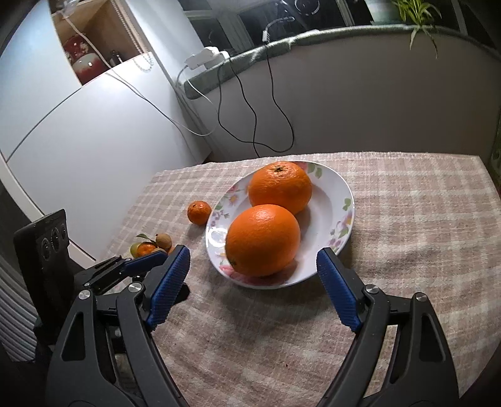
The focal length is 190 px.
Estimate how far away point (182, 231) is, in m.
0.314
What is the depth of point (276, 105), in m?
0.537
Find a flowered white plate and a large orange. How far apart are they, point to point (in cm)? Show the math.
Flowered white plate: at (326, 222), depth ≈ 20.0 cm
Large orange: at (263, 238), depth ≈ 15.1 cm
Difference across the image ≈ 7.3 cm
Depth difference = 20.0 − 15.1 = 4.9 cm
Total distance = √(difference across the image² + depth difference²) = √(7.3² + 4.9²) = 8.8 cm
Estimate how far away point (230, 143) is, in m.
0.725
